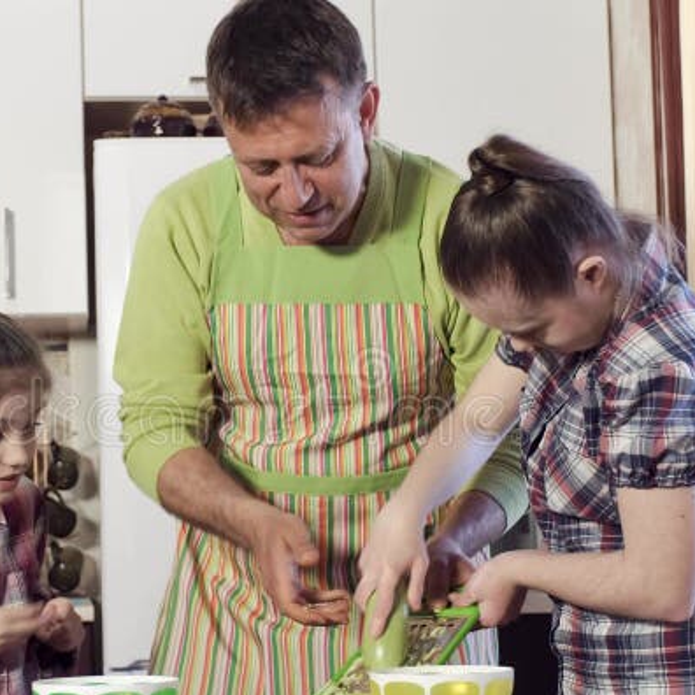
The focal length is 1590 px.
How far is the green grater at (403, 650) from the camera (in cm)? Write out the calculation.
Opposite edges: (328, 685), (476, 607)
Actual size ~ 14.2 cm
Size in pixels = sqrt((476 - 328)**2 + (685 - 607)**2) = 167 px
Distance = focal length * actual size / size in pixels = 1590 * 14.2 / 167 = 135.2 cm
